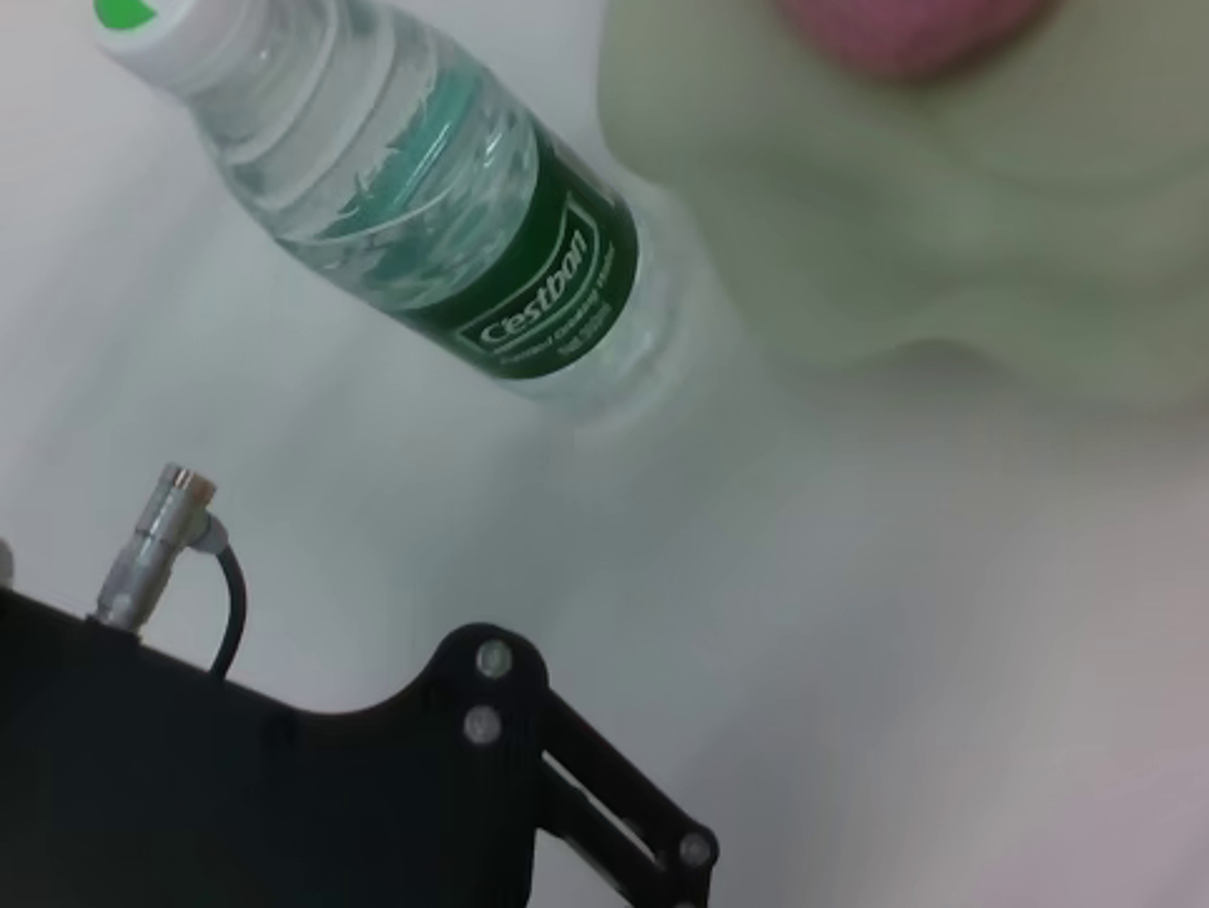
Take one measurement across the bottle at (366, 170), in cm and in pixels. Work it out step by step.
Actual span ≈ 5.8 cm
Endpoints: (301, 263), (458, 42)
Span in the image = sqrt((458 - 301)^2 + (263 - 42)^2) = 271 px
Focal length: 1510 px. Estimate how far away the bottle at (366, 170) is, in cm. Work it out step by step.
Distance from the camera = focal length * actual span / span in the image = 1510 * 5.8 / 271 = 32.3 cm
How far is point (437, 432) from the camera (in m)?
0.43
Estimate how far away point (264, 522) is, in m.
0.46
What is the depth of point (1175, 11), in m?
0.35
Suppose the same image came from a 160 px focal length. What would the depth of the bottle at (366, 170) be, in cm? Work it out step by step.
Distance from the camera = focal length * actual span / span in the image = 160 * 5.8 / 271 = 3.4 cm
